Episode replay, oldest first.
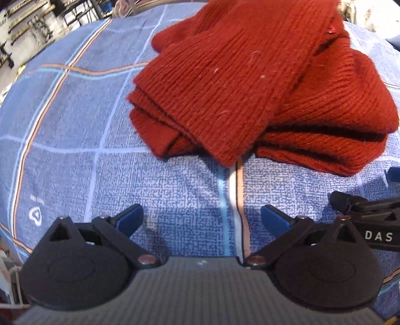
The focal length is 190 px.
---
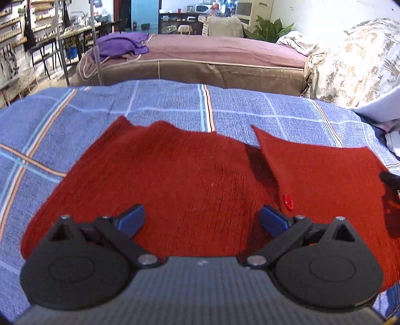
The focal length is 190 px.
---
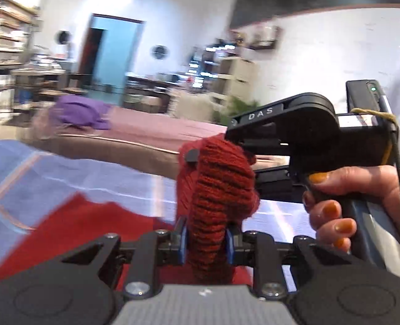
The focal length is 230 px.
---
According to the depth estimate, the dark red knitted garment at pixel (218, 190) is 12 cm from the camera.
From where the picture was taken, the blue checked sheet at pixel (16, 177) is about 33 cm away.
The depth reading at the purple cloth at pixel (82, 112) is 88 cm.
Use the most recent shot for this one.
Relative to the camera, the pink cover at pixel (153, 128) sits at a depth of 106 cm.
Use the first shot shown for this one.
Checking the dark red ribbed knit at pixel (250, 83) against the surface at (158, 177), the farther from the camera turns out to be the surface at (158, 177).
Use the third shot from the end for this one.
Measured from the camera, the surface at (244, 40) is 15 cm away.
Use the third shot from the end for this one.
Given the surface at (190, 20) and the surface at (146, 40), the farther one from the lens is the surface at (146, 40).
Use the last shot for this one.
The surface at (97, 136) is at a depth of 85 cm.
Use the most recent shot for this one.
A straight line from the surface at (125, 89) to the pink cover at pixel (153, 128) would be 428 cm long.
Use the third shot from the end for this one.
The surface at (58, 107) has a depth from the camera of 24 cm.
